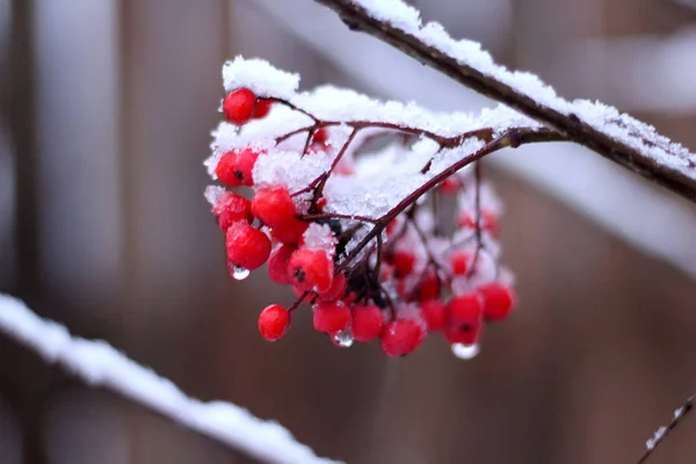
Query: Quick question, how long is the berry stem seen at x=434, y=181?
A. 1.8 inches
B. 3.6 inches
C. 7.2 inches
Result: A
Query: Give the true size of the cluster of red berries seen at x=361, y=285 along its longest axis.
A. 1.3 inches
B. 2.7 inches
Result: B
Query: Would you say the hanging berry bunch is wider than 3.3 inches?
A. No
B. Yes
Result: A
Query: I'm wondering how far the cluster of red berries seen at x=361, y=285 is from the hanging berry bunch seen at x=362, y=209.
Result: 1.1 inches
